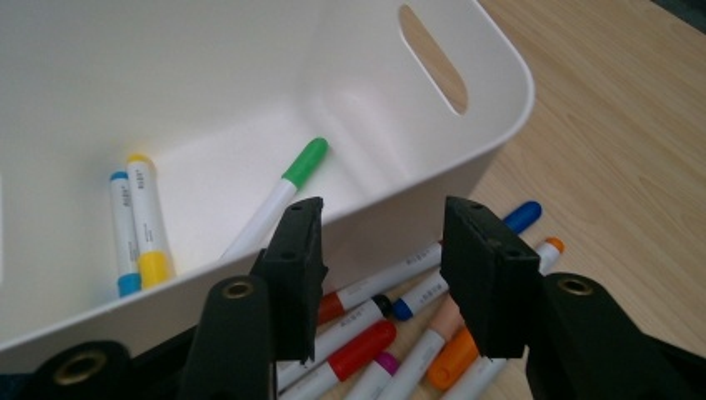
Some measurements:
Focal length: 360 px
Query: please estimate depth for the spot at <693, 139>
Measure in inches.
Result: 12 inches.
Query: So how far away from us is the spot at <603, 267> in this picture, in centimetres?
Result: 26 centimetres.
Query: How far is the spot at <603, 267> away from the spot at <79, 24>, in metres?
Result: 0.37 metres.
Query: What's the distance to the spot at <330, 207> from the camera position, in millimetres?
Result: 275 millimetres.
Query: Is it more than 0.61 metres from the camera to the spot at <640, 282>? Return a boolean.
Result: False
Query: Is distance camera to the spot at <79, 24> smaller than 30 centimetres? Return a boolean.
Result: True
